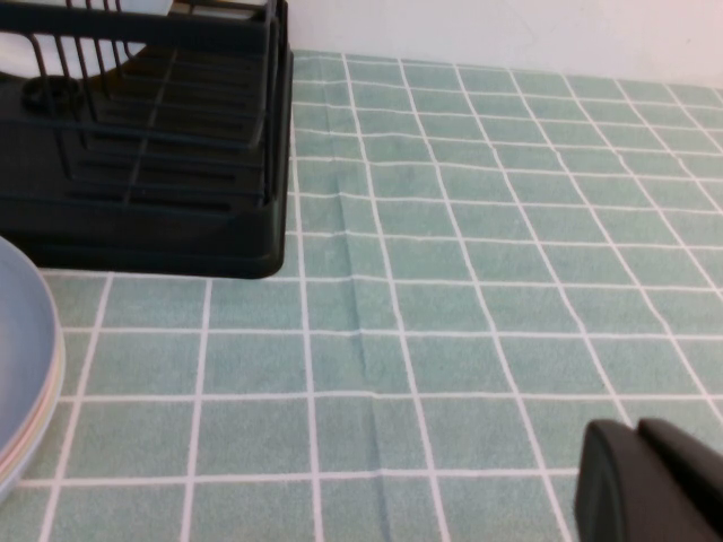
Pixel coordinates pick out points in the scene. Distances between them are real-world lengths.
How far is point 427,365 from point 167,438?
128mm

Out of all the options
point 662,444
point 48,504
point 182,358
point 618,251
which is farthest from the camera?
point 618,251

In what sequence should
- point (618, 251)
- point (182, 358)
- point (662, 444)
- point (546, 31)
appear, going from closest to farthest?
point (662, 444), point (182, 358), point (618, 251), point (546, 31)

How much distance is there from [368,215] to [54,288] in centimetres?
18.8

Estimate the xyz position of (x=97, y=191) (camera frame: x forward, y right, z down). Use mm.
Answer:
(392, -145, -50)

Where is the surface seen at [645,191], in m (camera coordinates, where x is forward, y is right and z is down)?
(0.498, 0.212, -0.064)

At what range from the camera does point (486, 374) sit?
0.341 m

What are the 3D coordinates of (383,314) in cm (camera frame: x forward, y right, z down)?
(36.3, 1.6, 1.9)

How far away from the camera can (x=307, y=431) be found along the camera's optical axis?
0.299 meters

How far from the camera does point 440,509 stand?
0.280m

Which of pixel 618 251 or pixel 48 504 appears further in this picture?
pixel 618 251

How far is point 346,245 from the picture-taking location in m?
0.405

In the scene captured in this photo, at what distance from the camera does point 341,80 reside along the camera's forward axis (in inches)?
22.51

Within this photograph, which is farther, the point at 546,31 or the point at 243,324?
the point at 546,31

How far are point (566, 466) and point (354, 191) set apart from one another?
22.4 cm

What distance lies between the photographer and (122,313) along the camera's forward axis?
33.8 centimetres

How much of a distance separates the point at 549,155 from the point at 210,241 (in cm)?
28.8

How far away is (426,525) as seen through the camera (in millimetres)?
274

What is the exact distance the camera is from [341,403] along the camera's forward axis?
31.3 centimetres

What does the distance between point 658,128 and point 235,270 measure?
1.309ft

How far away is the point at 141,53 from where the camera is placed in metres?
0.527

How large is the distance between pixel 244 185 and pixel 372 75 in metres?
0.222

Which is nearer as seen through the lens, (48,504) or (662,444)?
(662,444)
